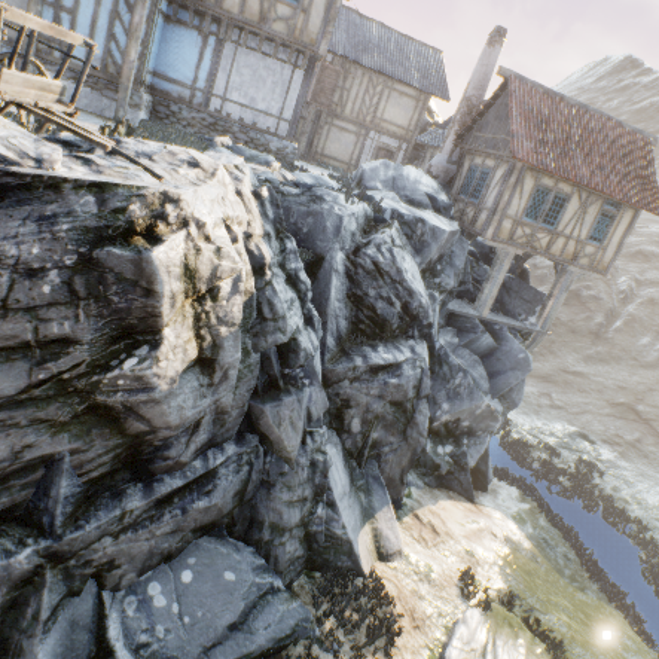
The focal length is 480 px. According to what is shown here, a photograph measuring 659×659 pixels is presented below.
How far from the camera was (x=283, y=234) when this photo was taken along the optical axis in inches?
383

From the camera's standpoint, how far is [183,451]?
778 centimetres

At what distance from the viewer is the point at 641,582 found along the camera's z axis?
1841 centimetres

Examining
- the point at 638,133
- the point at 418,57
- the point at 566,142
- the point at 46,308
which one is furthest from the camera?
the point at 418,57

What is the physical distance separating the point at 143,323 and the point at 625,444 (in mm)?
28840

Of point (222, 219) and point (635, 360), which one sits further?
point (635, 360)

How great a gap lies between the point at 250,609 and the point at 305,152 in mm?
22733

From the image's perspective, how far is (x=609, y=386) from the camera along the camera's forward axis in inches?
1261

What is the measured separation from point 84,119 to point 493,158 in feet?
46.4

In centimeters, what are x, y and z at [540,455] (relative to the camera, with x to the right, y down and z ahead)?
(1087, 637, 2509)

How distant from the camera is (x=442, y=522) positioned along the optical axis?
48.9ft

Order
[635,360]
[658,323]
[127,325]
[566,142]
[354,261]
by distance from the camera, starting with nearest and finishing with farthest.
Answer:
[127,325] < [354,261] < [566,142] < [635,360] < [658,323]

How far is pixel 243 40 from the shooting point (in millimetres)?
14792

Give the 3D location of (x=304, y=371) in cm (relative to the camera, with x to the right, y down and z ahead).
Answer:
(-49, 78, 949)

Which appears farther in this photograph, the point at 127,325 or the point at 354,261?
the point at 354,261

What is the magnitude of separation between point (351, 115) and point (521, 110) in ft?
37.7

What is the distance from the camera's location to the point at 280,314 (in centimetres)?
842

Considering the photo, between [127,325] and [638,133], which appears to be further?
[638,133]

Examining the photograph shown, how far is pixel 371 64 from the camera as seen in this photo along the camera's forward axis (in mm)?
24511

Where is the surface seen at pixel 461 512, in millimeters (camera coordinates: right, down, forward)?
(4364, 5914, 16272)

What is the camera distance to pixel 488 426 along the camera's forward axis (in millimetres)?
18085

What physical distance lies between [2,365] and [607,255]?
20.8 meters

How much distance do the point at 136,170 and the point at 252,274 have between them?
2565 mm
